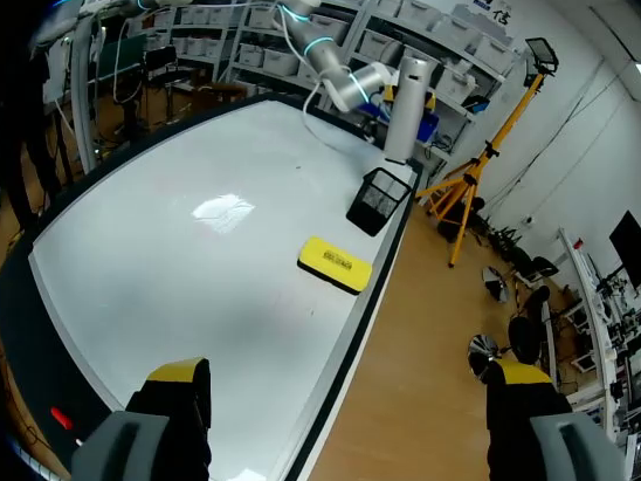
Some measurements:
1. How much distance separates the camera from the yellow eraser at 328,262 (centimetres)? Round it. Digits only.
36
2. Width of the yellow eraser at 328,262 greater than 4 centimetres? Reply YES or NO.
YES
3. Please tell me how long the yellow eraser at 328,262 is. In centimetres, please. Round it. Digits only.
11
